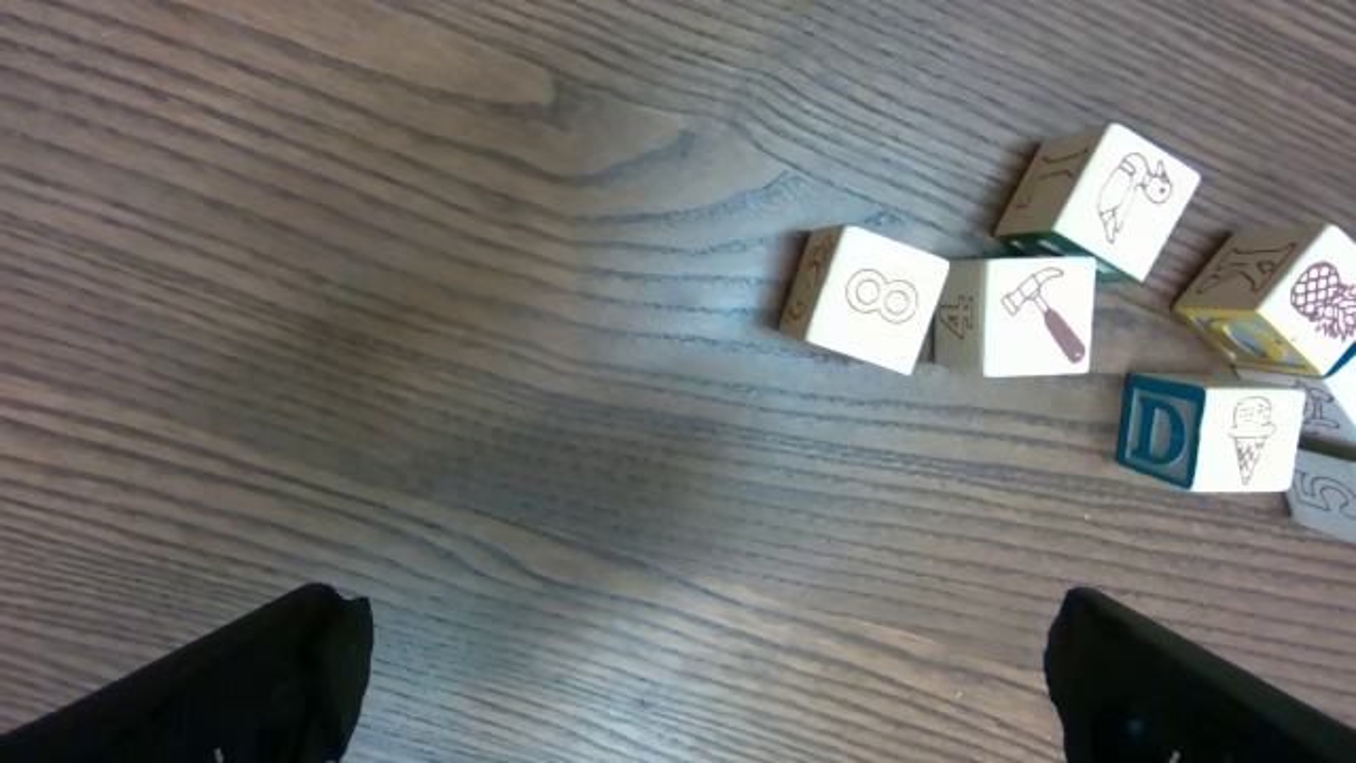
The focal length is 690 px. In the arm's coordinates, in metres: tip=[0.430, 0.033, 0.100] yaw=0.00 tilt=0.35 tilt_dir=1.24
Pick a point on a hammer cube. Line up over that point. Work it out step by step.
Hammer cube: pixel (1013, 314)
Where the gripper would land: (634, 455)
Gap right in the picture ≈ 0.094 m
Gap up in the picture ≈ 0.042 m
Picture right, in the arm's axes = (cos(yaw), sin(yaw)) = (cos(0.00), sin(0.00)) = (1.000, 0.000)
Picture up, in the arm's axes = (-sin(yaw), cos(yaw)) = (0.000, 1.000)
Move = gap right · picture right + gap up · picture up = 0.094 · (1.000, 0.000) + 0.042 · (0.000, 1.000) = (0.094, 0.042) m
New position = tip + move = (0.430, 0.033) + (0.094, 0.042) = (0.524, 0.075) m
Length of the move = √(0.094² + 0.042²) = 0.103 m
Already lined up (within 0.02 m)? 0.103 ≥ 0.02, so no
